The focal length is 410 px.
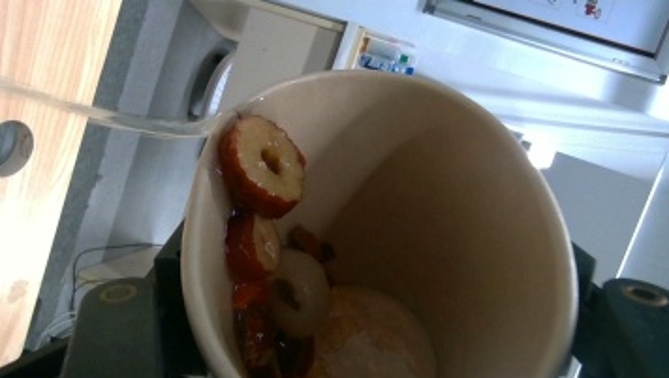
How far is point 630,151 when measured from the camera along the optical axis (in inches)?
69.41

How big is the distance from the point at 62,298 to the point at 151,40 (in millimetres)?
996

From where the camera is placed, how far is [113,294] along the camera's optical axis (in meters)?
0.07

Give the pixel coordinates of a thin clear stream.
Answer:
[62, 108]

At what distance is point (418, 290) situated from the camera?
0.14 m

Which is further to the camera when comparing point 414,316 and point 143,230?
point 143,230

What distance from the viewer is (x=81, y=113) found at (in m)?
0.40

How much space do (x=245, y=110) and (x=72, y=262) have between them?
1.66m

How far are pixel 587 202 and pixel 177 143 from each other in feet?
6.40

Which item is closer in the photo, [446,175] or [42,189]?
[446,175]

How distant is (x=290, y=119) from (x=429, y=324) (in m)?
0.09

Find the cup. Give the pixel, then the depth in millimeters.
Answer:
(448, 209), 112 millimeters

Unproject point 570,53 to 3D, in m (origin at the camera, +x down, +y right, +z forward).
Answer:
(-0.451, 0.784, 1.383)

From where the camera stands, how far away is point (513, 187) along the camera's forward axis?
8.8cm

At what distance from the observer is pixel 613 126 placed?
62.07 inches

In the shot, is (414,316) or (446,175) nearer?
(446,175)

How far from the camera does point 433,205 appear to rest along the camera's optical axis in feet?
0.39

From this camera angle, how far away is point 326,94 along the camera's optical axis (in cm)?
9.9

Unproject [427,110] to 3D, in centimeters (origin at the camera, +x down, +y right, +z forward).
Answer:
(-1.9, 2.3, 10.0)
